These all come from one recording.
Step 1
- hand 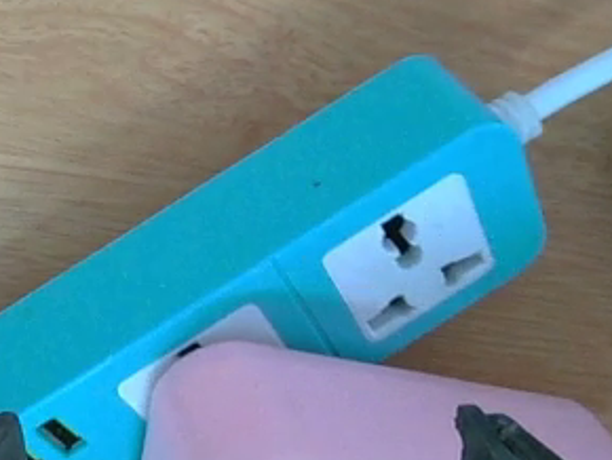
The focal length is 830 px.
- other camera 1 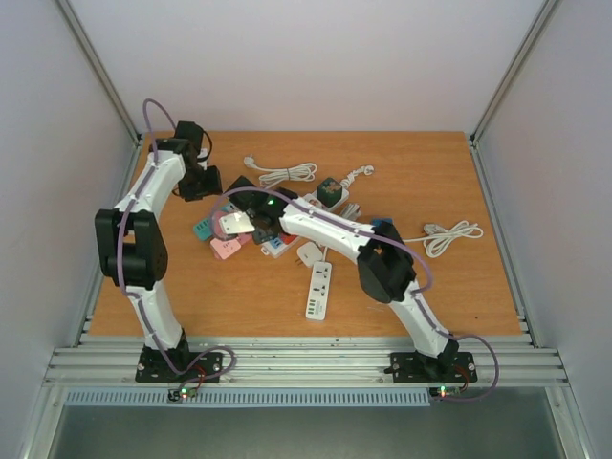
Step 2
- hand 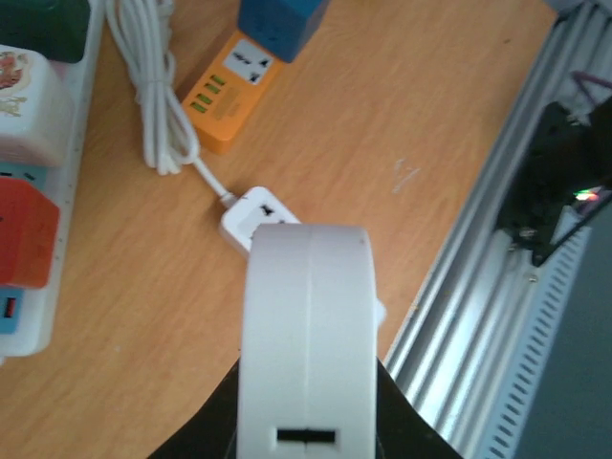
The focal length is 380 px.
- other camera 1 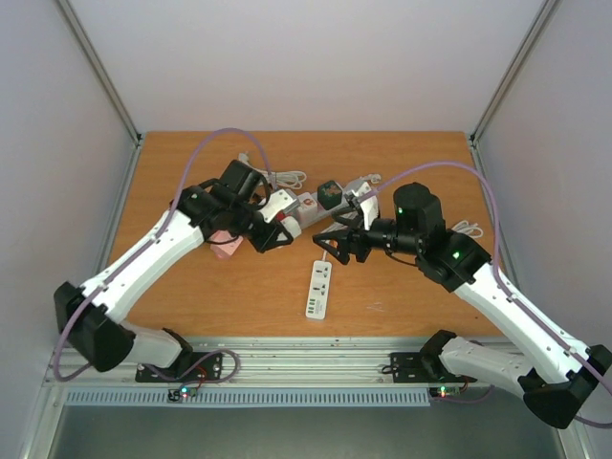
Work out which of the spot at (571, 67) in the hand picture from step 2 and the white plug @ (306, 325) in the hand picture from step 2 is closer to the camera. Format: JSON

{"estimate": "white plug @ (306, 325) in the hand picture from step 2"}

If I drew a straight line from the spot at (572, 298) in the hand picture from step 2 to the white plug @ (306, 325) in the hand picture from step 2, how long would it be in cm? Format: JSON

{"estimate_cm": 48.6}

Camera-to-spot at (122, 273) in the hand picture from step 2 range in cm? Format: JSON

{"estimate_cm": 29.3}

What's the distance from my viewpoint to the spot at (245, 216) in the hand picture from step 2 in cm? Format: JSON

{"estimate_cm": 30.1}

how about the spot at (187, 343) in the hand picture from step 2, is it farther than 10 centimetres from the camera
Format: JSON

{"estimate": true}

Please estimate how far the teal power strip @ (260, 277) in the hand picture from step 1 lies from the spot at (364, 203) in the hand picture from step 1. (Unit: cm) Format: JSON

{"estimate_cm": 2.5}

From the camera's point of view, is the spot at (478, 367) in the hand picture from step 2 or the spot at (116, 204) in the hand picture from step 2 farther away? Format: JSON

{"estimate": "spot at (478, 367) in the hand picture from step 2"}

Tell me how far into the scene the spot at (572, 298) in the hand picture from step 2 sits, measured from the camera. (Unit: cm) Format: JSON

{"estimate_cm": 42.4}

